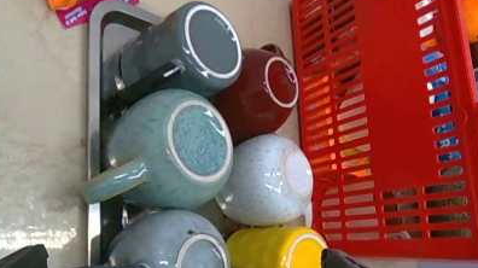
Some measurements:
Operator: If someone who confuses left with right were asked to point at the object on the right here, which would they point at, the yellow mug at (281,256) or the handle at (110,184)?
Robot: the handle
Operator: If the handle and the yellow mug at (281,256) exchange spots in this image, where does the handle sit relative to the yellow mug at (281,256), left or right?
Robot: right
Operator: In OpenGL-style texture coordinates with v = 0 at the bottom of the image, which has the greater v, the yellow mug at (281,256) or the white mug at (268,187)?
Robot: the white mug
